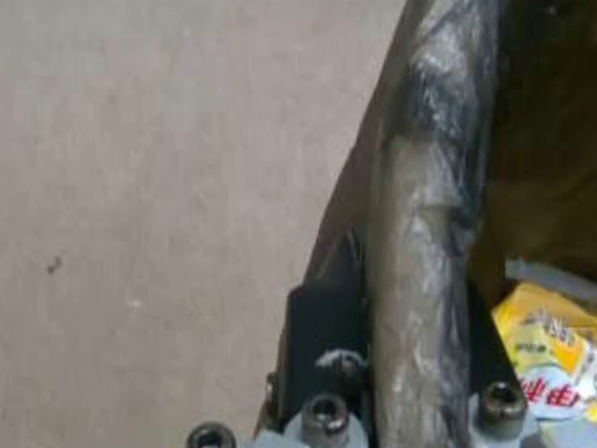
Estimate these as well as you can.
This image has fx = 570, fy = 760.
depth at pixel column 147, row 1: 100.1 cm
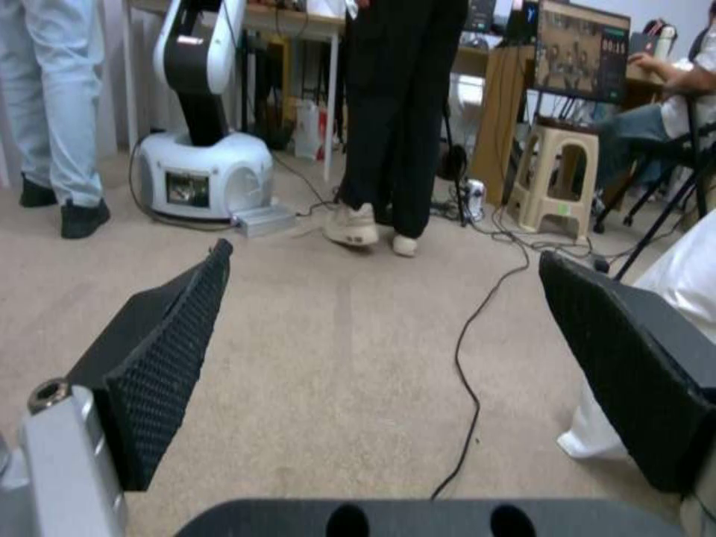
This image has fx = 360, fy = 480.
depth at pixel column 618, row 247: 192.4 cm
